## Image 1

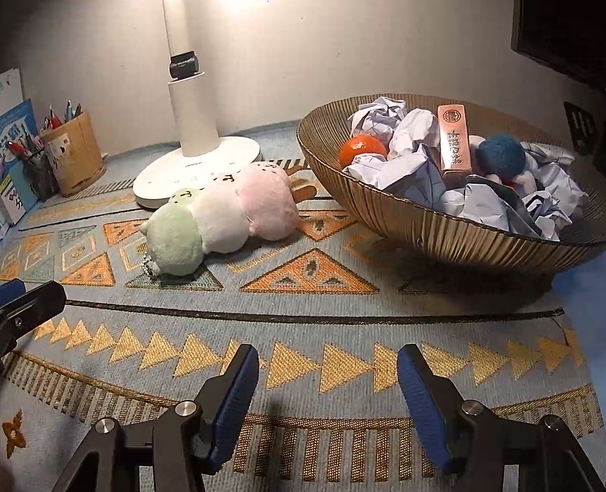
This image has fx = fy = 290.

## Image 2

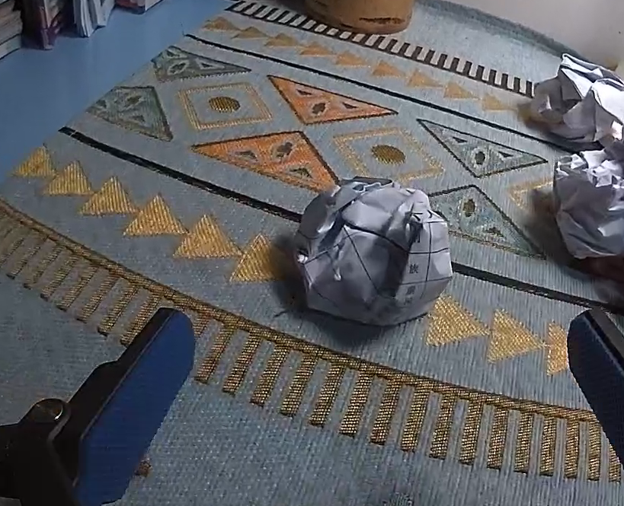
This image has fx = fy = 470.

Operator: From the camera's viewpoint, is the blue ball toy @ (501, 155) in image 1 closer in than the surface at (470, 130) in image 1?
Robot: Yep.
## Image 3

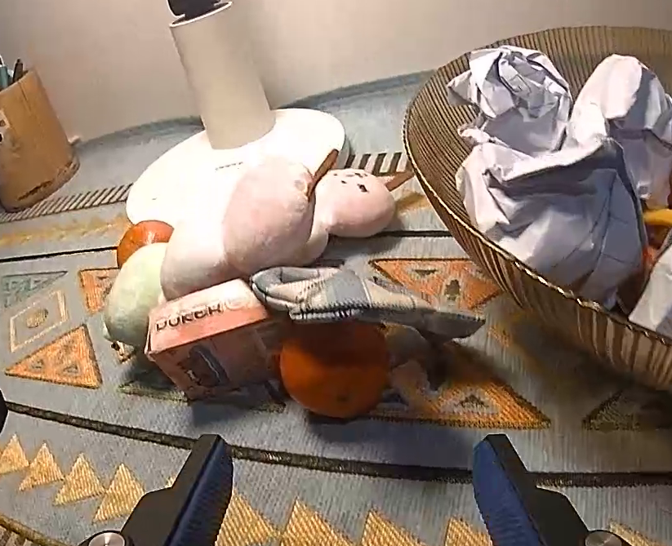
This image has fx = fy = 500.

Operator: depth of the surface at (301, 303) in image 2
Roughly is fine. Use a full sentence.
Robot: The estimated depth of the surface at (301, 303) in image 2 from the camera is 18 cm.
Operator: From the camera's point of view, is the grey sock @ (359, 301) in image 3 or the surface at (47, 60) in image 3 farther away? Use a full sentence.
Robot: Comparing the grey sock @ (359, 301) in image 3 and the surface at (47, 60) in image 3, the more distant object is the surface at (47, 60) in image 3.
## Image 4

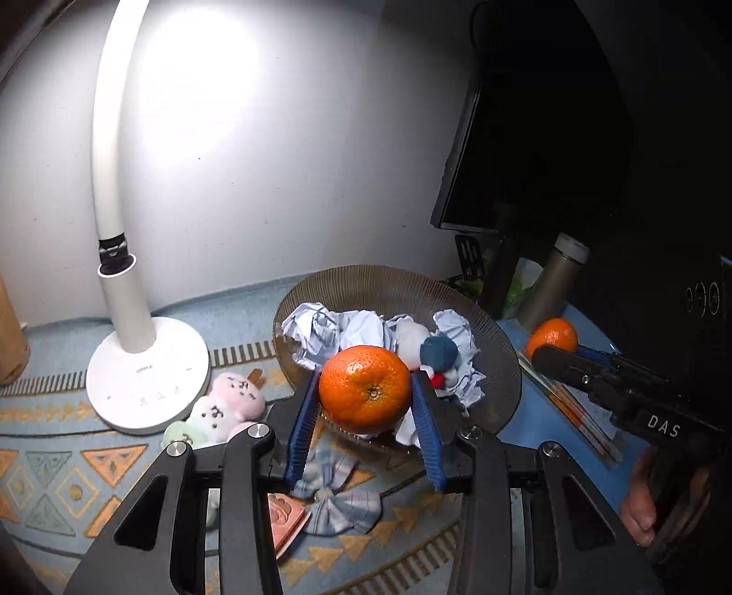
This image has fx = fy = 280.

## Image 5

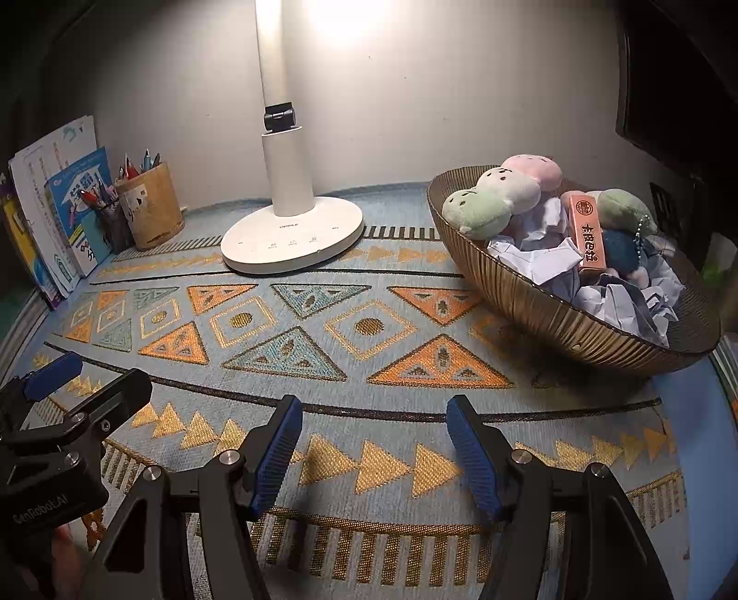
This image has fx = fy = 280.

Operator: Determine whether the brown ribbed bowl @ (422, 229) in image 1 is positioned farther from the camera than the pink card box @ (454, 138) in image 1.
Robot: Nope.
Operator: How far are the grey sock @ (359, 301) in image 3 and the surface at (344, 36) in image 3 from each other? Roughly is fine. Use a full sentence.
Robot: Going straight from the grey sock @ (359, 301) in image 3 to the surface at (344, 36) in image 3 covers 29 cm.
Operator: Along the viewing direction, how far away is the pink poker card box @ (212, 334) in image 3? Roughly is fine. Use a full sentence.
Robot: The distance from the camera to the pink poker card box @ (212, 334) in image 3 comes out to 18 cm.
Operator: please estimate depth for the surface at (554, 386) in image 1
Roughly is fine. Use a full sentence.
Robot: The surface at (554, 386) in image 1 has a depth from the camera of 10 cm.
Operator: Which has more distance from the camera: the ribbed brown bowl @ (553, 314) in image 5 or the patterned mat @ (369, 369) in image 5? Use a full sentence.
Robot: Of the patterned mat @ (369, 369) in image 5 and the ribbed brown bowl @ (553, 314) in image 5, the more distant from the viewpoint is the patterned mat.
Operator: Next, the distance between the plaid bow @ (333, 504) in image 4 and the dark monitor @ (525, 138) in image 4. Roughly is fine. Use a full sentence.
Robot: From the plaid bow @ (333, 504) in image 4 to the dark monitor @ (525, 138) in image 4 it is 46 cm.
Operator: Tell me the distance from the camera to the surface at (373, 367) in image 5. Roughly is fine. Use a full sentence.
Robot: Seen from the camera, the surface at (373, 367) in image 5 lies at a depth of 17 cm.
